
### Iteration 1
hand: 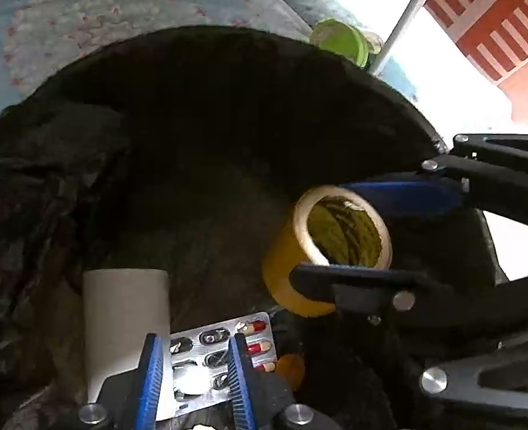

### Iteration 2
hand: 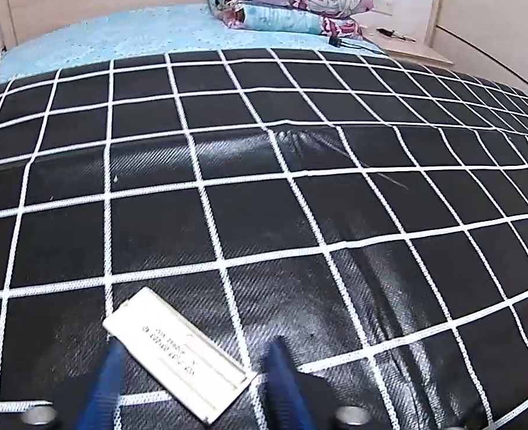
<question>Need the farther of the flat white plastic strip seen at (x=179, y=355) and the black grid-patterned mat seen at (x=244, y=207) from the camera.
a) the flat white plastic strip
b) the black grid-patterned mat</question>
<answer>b)</answer>
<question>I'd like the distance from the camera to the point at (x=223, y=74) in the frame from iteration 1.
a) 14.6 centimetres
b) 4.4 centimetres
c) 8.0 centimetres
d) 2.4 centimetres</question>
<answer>a)</answer>
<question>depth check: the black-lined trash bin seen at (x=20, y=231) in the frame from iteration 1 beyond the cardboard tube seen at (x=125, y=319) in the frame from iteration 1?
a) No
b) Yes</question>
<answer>a)</answer>
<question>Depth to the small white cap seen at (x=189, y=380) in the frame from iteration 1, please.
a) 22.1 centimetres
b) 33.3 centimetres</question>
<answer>a)</answer>
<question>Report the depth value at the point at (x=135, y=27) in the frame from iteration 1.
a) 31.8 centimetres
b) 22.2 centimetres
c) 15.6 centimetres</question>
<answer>a)</answer>
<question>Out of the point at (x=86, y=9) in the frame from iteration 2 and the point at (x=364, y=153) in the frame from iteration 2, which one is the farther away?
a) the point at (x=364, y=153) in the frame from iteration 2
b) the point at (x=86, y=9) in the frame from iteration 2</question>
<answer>b)</answer>
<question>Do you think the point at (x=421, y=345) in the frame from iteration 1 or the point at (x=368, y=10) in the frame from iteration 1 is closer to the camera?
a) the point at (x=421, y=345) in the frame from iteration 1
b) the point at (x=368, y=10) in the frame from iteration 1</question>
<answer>a)</answer>
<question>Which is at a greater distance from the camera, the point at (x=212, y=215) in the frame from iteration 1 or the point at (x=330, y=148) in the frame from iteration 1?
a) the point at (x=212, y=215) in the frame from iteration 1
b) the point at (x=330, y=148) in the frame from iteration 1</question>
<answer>a)</answer>
